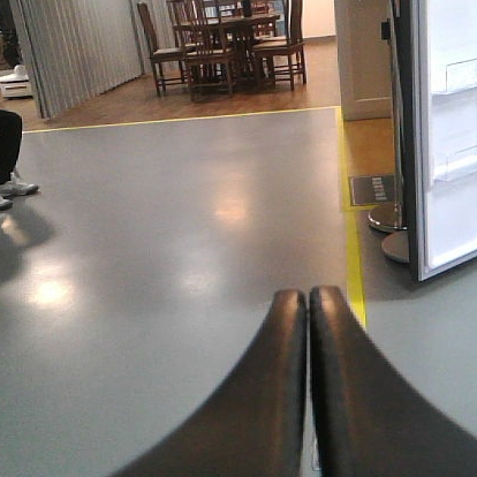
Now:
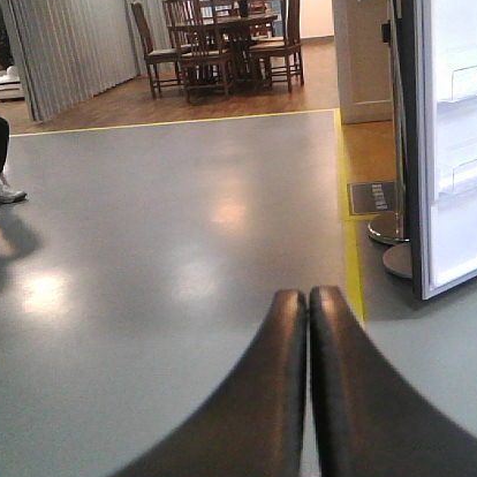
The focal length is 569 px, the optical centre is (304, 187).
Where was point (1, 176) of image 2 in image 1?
[14, 170]
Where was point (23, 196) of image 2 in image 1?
[35, 189]
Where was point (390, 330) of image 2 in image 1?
[388, 310]
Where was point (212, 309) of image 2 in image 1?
[220, 291]
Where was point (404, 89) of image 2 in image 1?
[402, 82]
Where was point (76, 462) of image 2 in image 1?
[97, 424]
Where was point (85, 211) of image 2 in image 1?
[96, 203]
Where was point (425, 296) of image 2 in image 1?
[421, 277]
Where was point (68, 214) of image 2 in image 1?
[79, 206]
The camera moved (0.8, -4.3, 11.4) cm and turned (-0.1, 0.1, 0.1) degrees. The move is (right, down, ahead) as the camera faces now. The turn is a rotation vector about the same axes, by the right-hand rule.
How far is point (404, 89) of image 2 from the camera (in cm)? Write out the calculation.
Match in image 1: (402, 82)
Lens distortion: small
Corrected for the turn = (402, 82) rotated by (0.1, -0.1, -0.1) degrees = (401, 81)
Disparity in y = 81 − 89 = -8 px, too small to triangulate
Estimated depth ≈ 159.0 cm
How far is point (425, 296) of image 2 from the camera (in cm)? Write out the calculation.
Match in image 1: (421, 277)
Lens distortion: small
Corrected for the turn = (421, 277) rotated by (0.1, -0.1, -0.1) degrees = (420, 276)
Disparity in y = 276 − 296 = -20 px
Pixels from centre = 276 − 187 = 89 px
Depth = (focal length × move down − pixels from centre × move ahead) ÷ disparity = (569 × (-4.3) − 89 × 11.4) ÷ (-20) = (-2446.7 − 1014.6) ÷ (-20) = -3461.3 ÷ (-20) = 173.1 cm
